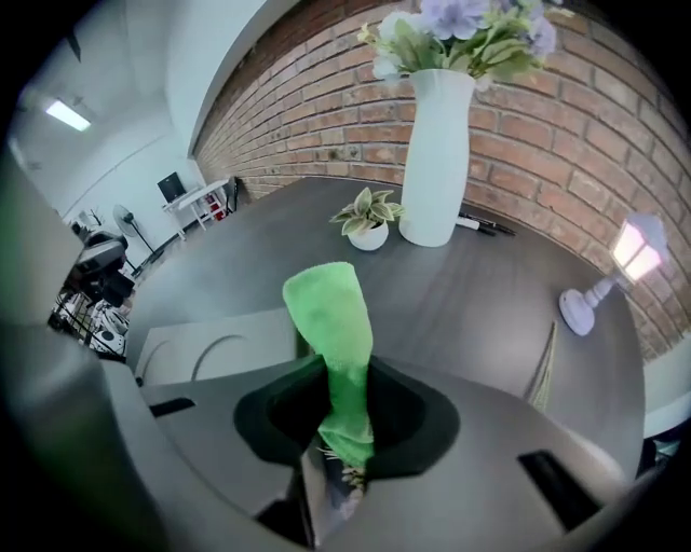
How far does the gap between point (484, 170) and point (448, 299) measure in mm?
341

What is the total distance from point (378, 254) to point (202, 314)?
0.966 ft

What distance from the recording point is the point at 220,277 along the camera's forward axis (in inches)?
10.12

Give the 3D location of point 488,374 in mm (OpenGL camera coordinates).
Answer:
(135, -94, -114)

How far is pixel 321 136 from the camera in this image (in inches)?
18.67

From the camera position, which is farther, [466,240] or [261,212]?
[261,212]

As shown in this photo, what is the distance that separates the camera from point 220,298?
0.730ft

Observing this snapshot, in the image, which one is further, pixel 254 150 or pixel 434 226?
pixel 254 150

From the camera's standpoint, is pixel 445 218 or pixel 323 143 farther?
pixel 323 143

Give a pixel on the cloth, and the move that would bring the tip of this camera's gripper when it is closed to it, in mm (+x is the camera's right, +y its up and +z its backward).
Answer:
(333, 335), offset (-3, 17, 8)

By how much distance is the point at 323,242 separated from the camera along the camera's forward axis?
283 millimetres

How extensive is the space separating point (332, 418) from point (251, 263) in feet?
0.896

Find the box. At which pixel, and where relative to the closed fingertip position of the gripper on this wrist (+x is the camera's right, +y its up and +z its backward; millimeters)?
(221, 340), offset (-108, -4, -14)

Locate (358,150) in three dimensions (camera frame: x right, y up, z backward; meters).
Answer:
(0.031, 0.401, -0.436)

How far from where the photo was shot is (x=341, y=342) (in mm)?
97

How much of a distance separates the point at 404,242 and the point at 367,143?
373 mm

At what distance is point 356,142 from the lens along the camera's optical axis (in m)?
0.421

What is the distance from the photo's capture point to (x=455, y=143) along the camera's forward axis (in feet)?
0.447

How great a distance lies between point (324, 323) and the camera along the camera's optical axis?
102 millimetres
